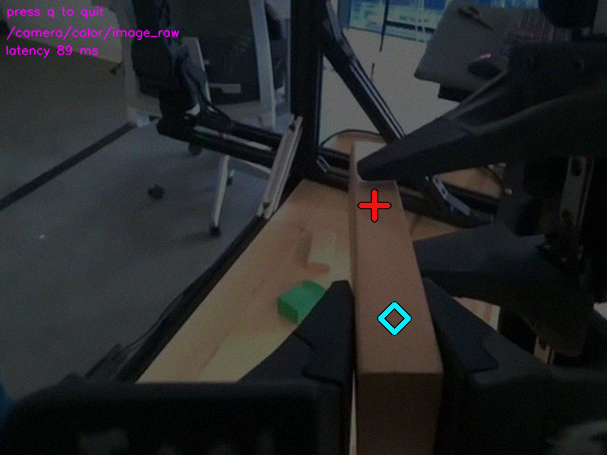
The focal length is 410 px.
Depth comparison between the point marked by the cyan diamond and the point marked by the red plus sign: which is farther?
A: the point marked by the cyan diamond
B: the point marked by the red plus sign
B
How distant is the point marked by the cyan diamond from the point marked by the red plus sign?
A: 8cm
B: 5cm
B
